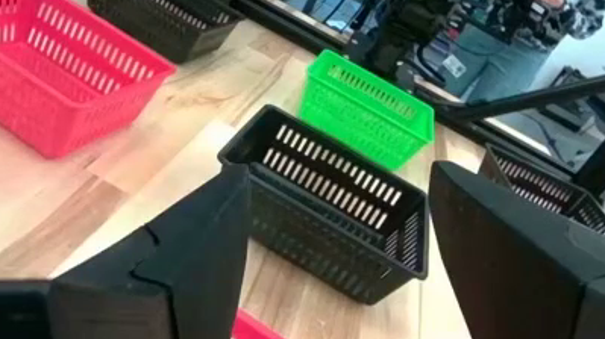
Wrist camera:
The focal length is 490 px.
the red basket near (41, 32) depth along approach from fingertips	0.315 metres.
the black basket near (335, 232) distance along gripper axis	0.187 metres.
the green basket near (358, 108) forward distance from tips along the gripper's axis	0.390 metres.
